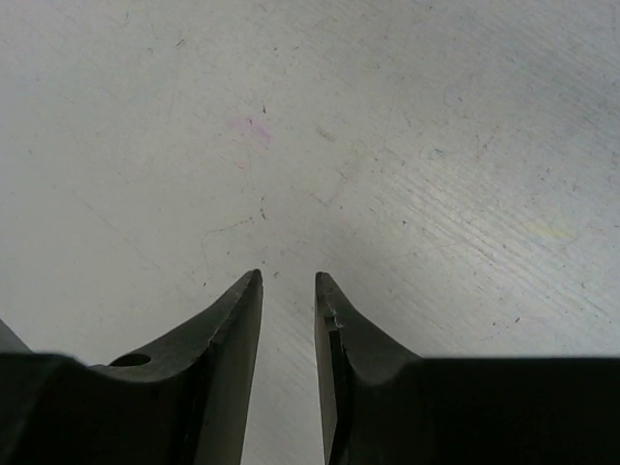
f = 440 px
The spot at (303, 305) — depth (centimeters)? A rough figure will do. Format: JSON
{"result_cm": 23}
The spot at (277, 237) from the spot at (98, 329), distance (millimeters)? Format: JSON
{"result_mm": 122}
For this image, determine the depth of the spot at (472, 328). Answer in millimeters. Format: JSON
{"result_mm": 211}
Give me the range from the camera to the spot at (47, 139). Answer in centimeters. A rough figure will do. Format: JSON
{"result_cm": 27}
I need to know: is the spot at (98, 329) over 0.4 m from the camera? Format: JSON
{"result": false}
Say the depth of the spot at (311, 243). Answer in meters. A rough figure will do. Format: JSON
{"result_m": 0.23}
